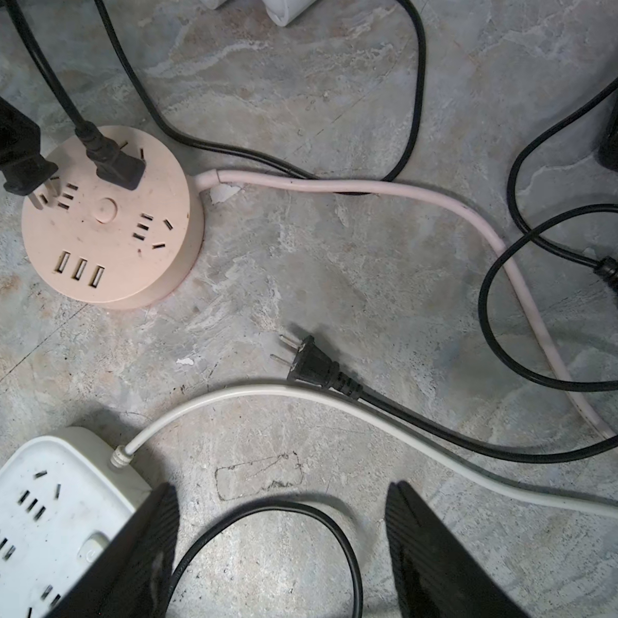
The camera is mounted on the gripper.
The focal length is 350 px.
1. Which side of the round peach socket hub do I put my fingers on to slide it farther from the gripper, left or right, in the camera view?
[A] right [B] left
[A]
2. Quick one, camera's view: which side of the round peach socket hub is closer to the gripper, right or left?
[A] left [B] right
[B]
